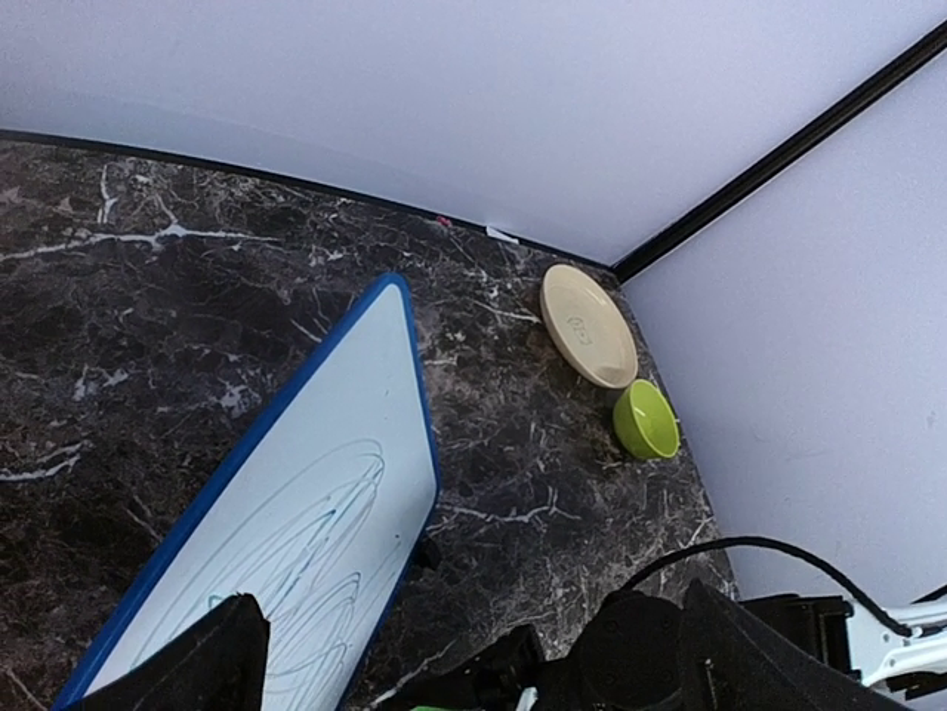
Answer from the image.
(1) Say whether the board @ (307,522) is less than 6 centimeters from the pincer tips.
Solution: no
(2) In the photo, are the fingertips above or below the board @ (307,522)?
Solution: below
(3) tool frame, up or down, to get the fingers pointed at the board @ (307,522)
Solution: down
